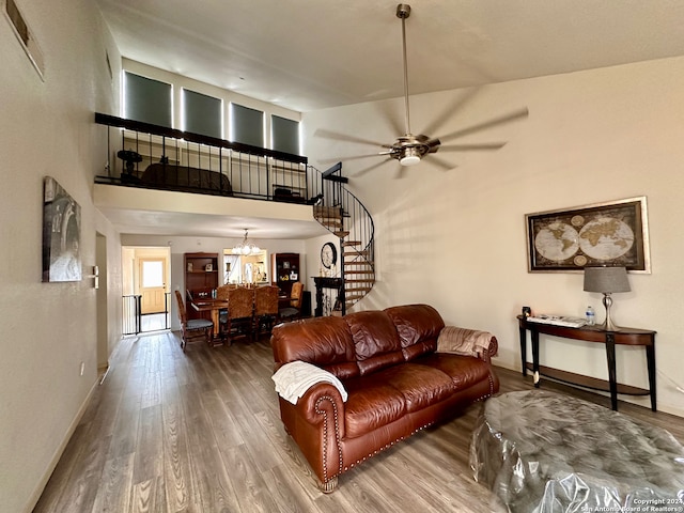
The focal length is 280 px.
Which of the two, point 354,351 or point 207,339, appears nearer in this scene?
point 354,351

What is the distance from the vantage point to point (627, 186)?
2.96m

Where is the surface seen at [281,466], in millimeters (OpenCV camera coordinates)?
(-460, 1598, 2145)

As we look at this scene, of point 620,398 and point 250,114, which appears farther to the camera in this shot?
point 250,114

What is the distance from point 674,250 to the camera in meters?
2.71

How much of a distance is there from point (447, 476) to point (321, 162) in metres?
6.84

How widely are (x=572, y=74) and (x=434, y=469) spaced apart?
433cm

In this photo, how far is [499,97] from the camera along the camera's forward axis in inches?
153

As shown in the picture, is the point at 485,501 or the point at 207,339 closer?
the point at 485,501

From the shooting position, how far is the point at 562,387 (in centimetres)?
337

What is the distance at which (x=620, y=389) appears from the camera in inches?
114

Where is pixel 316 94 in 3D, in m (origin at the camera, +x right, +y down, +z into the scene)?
(-0.52, -3.36, 5.86)

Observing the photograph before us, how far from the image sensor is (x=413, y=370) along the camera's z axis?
2.61 m

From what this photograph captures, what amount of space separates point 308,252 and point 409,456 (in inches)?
276

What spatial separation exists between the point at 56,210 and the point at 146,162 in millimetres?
5263

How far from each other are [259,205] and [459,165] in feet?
10.8

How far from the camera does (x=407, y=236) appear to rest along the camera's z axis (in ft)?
17.4

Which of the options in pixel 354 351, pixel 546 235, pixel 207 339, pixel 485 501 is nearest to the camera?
pixel 485 501

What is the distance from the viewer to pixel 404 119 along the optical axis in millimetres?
5152

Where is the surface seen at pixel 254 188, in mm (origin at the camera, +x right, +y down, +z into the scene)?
(-2444, -1904, 7906)

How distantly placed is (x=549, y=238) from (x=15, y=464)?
5.00 meters

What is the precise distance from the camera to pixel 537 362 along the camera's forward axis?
3346mm

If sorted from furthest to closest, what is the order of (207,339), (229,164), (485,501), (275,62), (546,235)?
(229,164) > (207,339) > (275,62) > (546,235) > (485,501)
